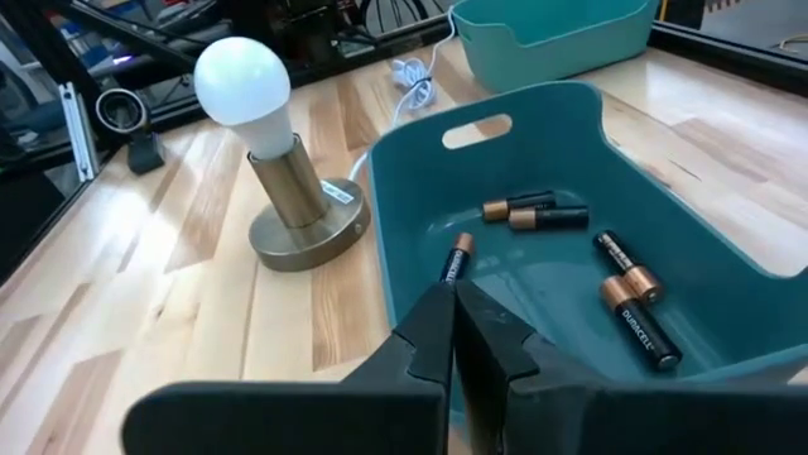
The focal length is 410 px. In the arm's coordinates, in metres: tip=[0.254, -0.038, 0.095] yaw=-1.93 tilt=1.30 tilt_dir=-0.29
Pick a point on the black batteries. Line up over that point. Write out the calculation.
Black batteries: at (638, 321)
Where the gripper would land: below the picture
Gap right in the picture: about 0.079 m
Gap up in the picture: about 0.052 m
Picture right, in the arm's axes = (cos(yaw), sin(yaw)) = (cos(-1.93), sin(-1.93)) = (-0.352, -0.936)
Picture up, in the arm's axes = (-sin(yaw), cos(yaw)) = (0.936, -0.352)
Move = gap right * picture right + gap up * picture up = 0.079 * (-0.352, -0.936) + 0.052 * (0.936, -0.352) = (0.021, -0.092) m
New position = tip + move = (0.254, -0.038) + (0.021, -0.092) = (0.275, -0.130) m
Distance to move = sqrt(0.021^2 + (-0.092)^2) = 0.094 m
Lined up before moving (within 0.02 m)? 0.094 >= 0.02, so no
